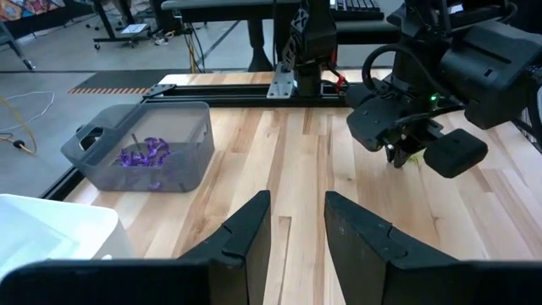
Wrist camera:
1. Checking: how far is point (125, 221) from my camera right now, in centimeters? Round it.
About 38 centimeters from the camera.
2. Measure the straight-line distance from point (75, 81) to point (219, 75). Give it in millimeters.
My estimate is 3186 millimeters.
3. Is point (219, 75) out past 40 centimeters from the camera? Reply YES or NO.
YES
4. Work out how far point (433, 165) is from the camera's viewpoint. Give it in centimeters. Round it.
31 centimeters.
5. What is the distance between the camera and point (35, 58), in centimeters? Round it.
Roughly 379 centimeters.
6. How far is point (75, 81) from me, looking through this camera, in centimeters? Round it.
Looks like 306 centimeters.
